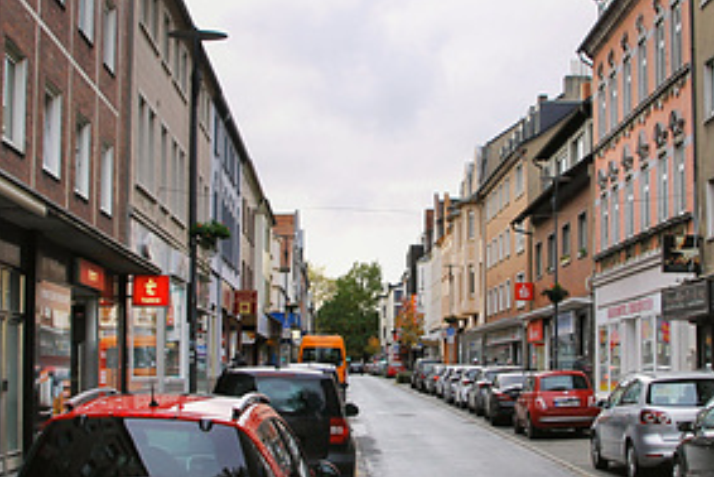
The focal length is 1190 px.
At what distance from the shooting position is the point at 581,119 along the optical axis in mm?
45719

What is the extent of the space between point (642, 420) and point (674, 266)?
12.1m

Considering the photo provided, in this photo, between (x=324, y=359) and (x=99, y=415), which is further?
(x=324, y=359)

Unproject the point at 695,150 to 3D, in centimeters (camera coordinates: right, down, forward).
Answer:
(832, -217, 2900)

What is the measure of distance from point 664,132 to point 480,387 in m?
10.5

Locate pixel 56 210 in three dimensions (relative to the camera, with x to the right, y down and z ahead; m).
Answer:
(-4.18, -0.38, 16.90)

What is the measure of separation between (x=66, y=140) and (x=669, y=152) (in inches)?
667

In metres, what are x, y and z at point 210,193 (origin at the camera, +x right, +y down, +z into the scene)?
(-5.49, -1.70, 45.34)

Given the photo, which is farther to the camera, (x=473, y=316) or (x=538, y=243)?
(x=473, y=316)

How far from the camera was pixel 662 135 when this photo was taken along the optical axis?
32.1 metres

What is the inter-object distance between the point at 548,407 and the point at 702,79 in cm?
870

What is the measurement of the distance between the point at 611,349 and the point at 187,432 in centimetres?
3186

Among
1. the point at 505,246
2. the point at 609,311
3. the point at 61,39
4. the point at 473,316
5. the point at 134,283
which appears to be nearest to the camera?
the point at 61,39

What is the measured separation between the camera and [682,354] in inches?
1173

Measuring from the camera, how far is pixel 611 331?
1481 inches

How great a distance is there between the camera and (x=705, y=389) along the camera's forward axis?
694 inches

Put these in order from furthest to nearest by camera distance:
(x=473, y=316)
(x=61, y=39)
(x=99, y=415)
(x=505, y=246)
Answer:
(x=473, y=316) > (x=505, y=246) > (x=61, y=39) > (x=99, y=415)

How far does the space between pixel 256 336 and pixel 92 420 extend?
2448 inches

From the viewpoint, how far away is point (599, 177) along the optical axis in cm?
4027

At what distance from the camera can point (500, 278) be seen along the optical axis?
65.4 meters

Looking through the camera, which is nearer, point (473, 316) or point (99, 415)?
point (99, 415)

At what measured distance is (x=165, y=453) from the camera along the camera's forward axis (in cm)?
684

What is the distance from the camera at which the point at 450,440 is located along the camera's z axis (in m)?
27.0
